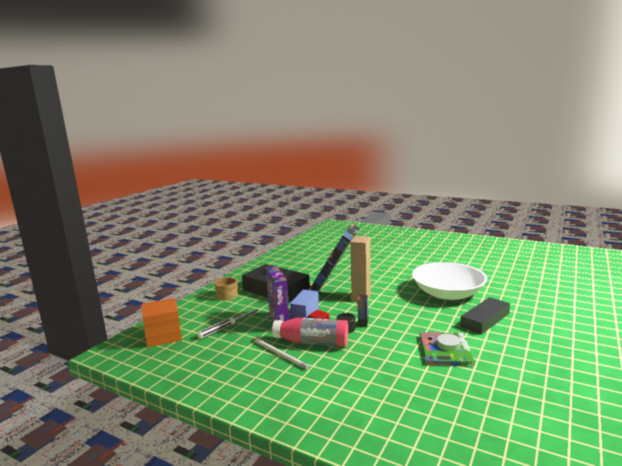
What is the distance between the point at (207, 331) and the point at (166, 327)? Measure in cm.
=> 7.4
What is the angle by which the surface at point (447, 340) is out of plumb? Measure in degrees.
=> 89
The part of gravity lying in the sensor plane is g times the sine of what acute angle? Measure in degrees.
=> 73
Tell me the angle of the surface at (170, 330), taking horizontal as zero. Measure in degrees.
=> 90
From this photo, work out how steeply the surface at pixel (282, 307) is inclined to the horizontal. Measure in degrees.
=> 90
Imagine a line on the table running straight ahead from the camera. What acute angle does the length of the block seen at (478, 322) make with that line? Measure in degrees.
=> 48
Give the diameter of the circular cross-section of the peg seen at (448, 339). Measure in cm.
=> 3.7
